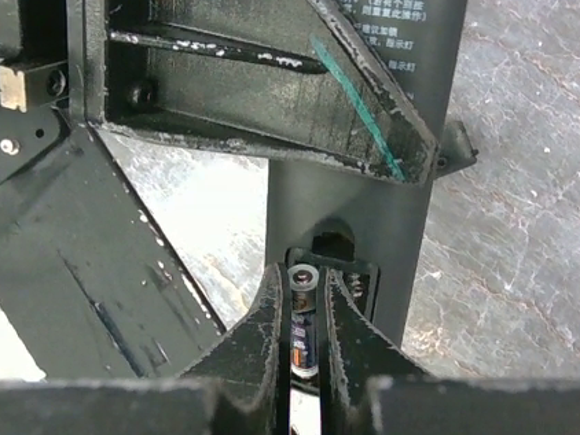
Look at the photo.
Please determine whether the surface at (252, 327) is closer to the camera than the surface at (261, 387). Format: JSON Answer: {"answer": false}
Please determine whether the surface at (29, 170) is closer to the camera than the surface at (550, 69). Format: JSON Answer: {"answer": false}
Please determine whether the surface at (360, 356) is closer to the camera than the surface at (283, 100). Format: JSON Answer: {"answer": true}
